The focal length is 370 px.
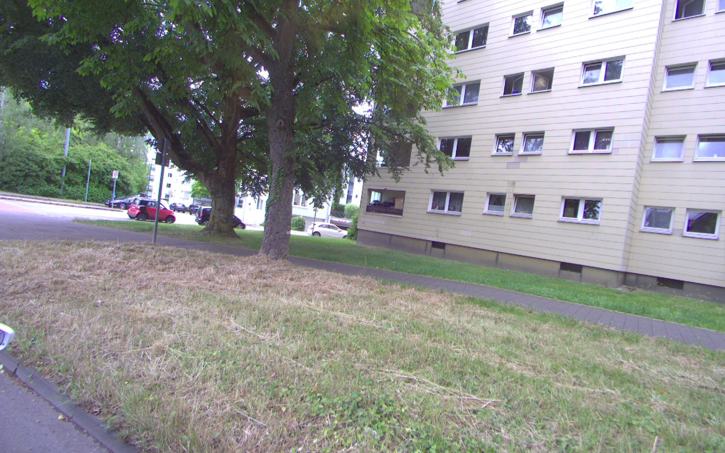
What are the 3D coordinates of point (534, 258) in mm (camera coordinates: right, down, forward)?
(7202, 896, 15741)

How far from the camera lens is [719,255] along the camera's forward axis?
1302 cm

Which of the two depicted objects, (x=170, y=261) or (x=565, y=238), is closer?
(x=170, y=261)

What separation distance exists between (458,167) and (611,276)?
7.96 meters

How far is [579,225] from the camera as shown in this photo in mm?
14637

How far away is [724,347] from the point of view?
6.14m

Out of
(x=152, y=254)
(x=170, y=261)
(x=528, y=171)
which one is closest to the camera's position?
(x=170, y=261)

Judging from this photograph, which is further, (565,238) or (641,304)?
(565,238)

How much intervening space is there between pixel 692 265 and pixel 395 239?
41.0 feet

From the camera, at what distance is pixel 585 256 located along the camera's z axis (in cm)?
1448

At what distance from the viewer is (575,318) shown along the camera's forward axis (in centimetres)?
647

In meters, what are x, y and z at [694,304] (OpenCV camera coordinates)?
(10.26, 2.01, 11.57)

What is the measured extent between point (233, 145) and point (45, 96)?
6607 mm

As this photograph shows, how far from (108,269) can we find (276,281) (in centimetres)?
260

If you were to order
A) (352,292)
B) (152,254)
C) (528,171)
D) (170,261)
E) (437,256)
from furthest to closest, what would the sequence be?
(437,256)
(528,171)
(152,254)
(170,261)
(352,292)

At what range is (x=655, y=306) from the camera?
10.3 m

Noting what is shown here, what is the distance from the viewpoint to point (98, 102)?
15059 mm

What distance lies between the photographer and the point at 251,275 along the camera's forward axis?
6661mm

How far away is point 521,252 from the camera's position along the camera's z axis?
16095 mm

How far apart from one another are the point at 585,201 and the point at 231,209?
47.2ft

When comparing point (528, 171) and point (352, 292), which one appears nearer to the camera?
point (352, 292)

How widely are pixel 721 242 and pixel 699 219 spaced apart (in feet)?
9.63

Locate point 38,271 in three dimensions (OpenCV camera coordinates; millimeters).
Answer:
(-4742, 485, 5422)
